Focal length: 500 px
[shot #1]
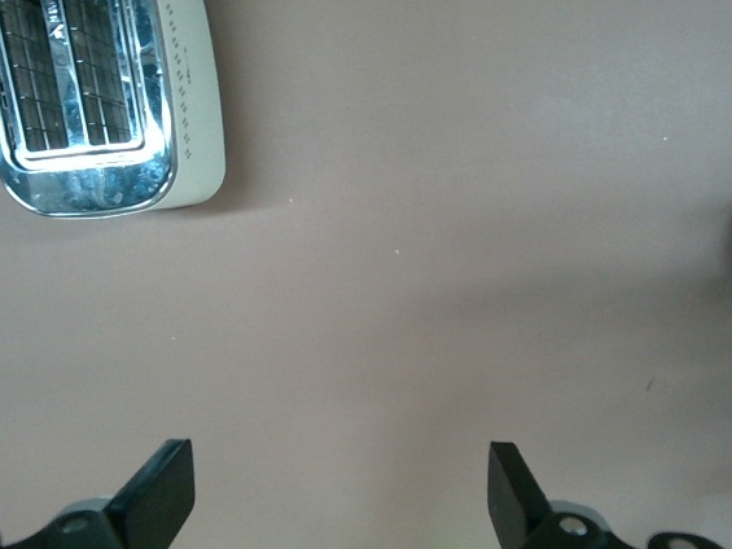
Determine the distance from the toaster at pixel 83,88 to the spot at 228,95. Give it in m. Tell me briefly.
roughly 0.182m

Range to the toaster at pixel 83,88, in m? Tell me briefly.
Somewhere near 0.415m.

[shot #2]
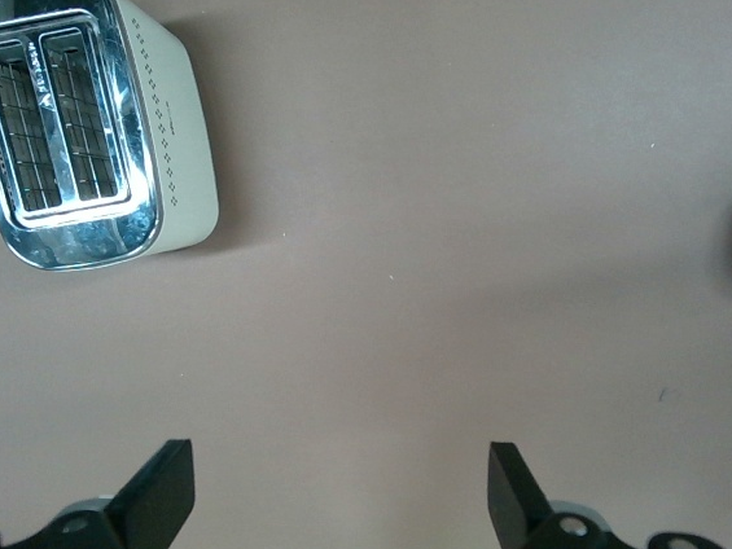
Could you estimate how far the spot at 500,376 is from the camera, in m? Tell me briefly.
Close to 0.627m.

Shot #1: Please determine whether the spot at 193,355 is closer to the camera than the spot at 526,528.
Nope

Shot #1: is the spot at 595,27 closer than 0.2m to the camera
Nope

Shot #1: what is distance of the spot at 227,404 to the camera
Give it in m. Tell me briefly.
Roughly 0.642m from the viewpoint.

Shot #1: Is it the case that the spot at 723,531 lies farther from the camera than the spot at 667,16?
Yep

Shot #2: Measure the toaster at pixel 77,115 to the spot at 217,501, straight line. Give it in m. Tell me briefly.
Looks like 0.502m.

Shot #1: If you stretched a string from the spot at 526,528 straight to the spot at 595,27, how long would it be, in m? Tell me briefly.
~0.602m

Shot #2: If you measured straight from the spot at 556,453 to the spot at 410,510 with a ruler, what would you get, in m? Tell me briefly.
Looks like 0.206m.

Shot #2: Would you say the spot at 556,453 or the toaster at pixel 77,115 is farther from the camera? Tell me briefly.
The spot at 556,453.

